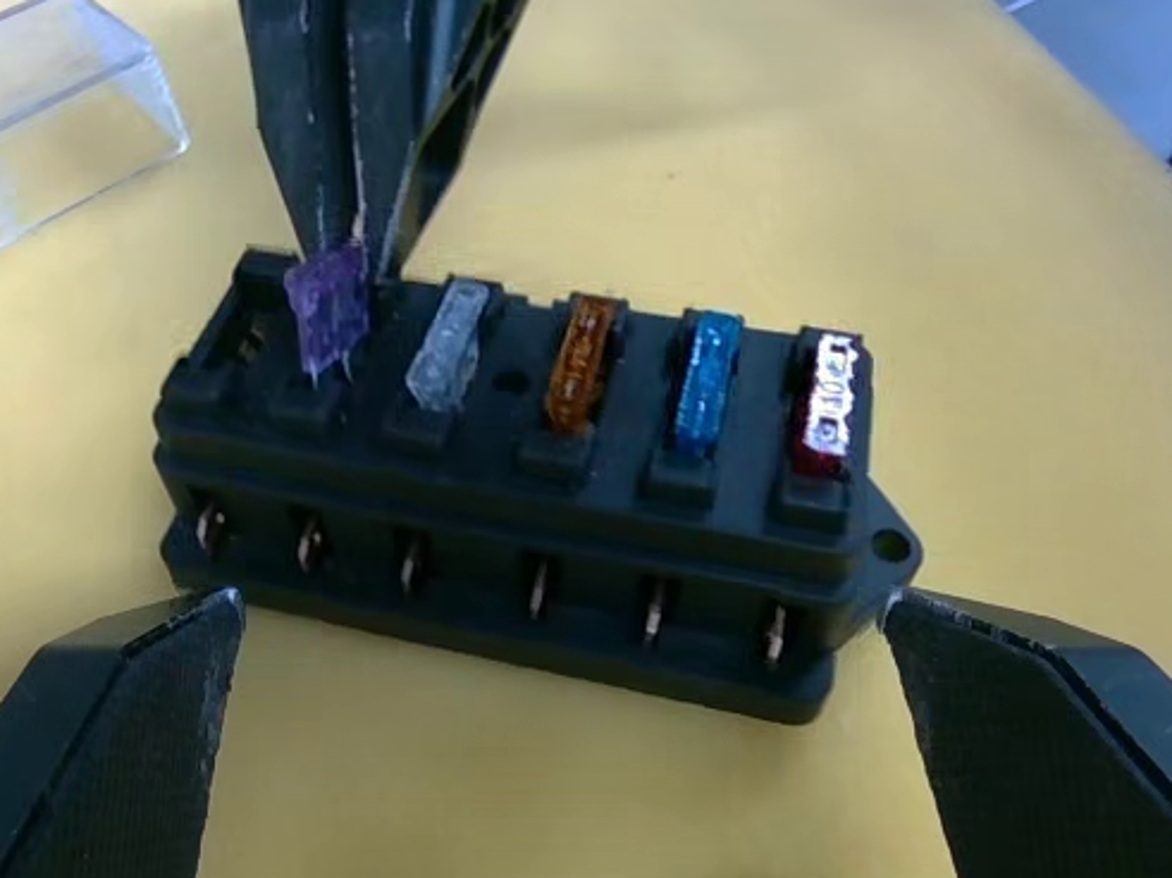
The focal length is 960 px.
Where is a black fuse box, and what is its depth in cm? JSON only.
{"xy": [609, 559], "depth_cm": 12.0}
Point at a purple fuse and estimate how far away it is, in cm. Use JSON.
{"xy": [328, 285], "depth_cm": 11.7}
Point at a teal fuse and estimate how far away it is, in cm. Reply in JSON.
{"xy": [717, 335], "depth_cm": 12.7}
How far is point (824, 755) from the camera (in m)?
0.126
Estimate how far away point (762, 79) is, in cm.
21.5
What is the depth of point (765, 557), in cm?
11.5
